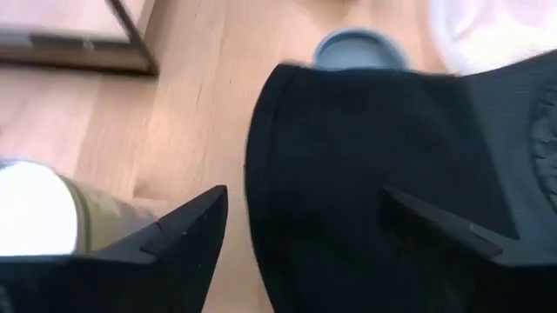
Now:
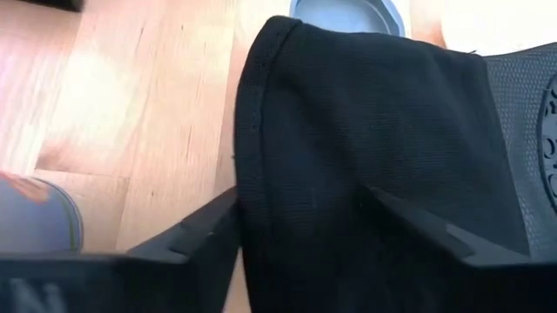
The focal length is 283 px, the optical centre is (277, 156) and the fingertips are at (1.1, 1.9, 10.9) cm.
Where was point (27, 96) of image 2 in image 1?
[124, 146]
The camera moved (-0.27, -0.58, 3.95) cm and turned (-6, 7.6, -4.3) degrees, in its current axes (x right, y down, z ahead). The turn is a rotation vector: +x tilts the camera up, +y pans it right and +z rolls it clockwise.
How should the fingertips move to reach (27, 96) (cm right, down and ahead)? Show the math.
In image 1: (124, 146)
Lens distortion: small
With the camera's turn undone = (124, 146) rotated by (6, -7.6, 4.3) degrees = (72, 100)
Shift in x = 72 - 27 = 45 px
Pixels from centre = 72 - 277 = -205 px
Depth = (focal length × move right - pixels from centre × move ahead) / shift = (283 × (-0.27) - (-205) × 3.95) / 45 = (-76.41 - (-809.75)) / 45 = 733.34 / 45 = 16.3 cm
Right of the camera ≈ -14.6 cm
Down from the camera ≈ -3.5 cm
Offset = (right, down, depth) - fingertips = (-14.6, -3.5, 16.3) - (1.1, 1.9, 10.9) = (-15.7, -5.4, 5.4) cm
If I closed now, would that point be between the fingertips? no
